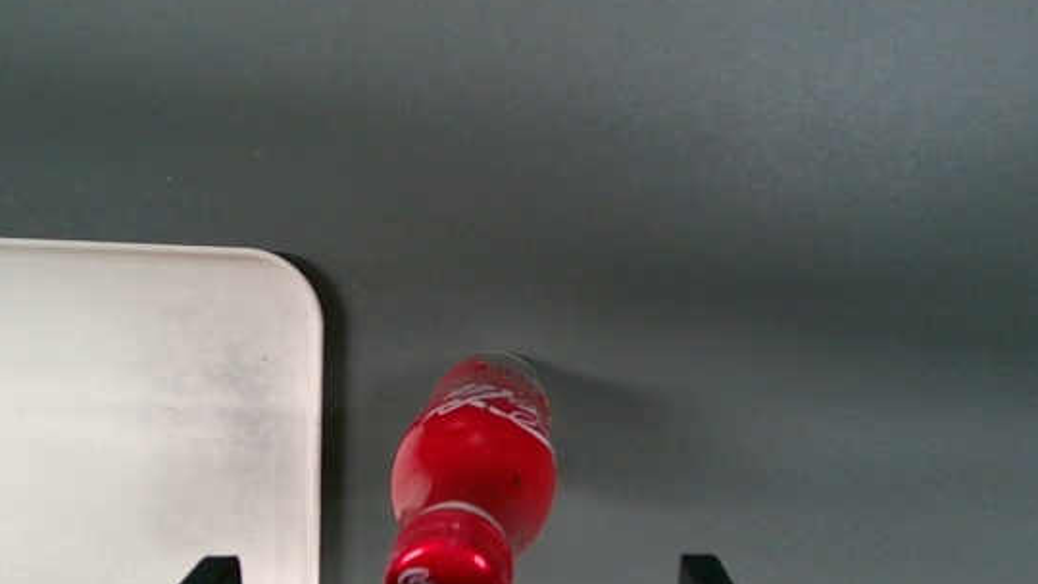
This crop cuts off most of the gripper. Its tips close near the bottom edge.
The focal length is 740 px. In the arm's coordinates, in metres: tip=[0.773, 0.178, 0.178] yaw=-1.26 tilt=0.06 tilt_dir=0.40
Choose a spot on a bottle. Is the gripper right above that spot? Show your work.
Bottle: pixel (469, 488)
Spot straight below the gripper: (453, 564)
Gap right in the image ≈ 0.002 m
Gap up in the image ≈ 0.006 m
Image right, in the arm's axes = (cos(yaw), sin(yaw)) = (cos(-1.26), sin(-1.26)) = (0.306, -0.952)
Image up, in the arm's axes = (-sin(yaw), cos(yaw)) = (0.952, 0.306)
Move = gap right * image right + gap up * image up = 0.002 * (0.306, -0.952) + 0.006 * (0.952, 0.306) = (0.006, 0.000) m
Target = tip + move = (0.773, 0.178) + (0.006, 0.000) = (0.779, 0.178) m
Length of the move = sqrt(0.006^2 + 0.000^2) = 0.006 m
Lined up (within 0.02 m)? 0.006 < 0.02, so yes
